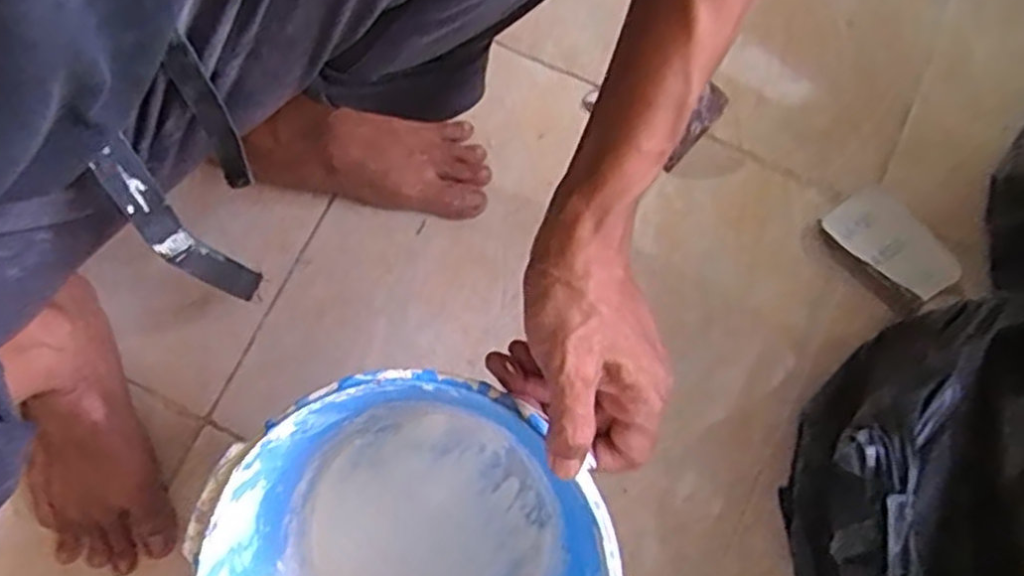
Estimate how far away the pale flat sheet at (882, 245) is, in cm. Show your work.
Edge pixels: (840, 202), (950, 289)
True size ≈ 11.4 cm
Apparent size = √((950 - 840)² + (289 - 202)²) = 140 px
Focal length ≈ 740 px
Depth = focal length · true size / apparent size = 740 · 11.4 / 140 = 60.3 cm
